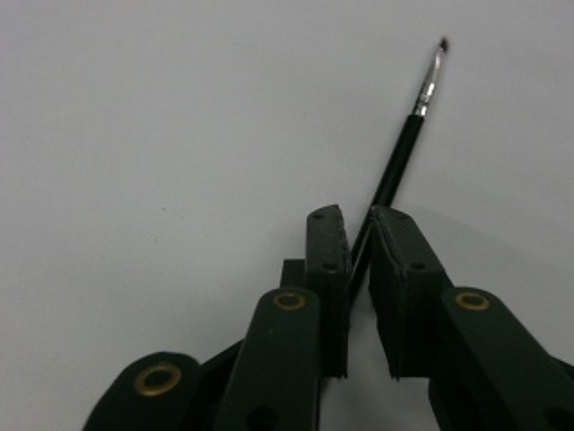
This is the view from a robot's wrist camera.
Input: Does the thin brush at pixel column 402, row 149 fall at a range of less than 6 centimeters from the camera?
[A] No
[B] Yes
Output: [A]
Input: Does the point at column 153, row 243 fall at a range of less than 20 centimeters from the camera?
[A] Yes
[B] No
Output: [A]
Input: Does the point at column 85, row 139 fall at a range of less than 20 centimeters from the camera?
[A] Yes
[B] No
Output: [A]
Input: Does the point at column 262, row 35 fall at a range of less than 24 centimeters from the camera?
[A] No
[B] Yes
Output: [B]
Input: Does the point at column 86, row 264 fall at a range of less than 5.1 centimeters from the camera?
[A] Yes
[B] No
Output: [B]
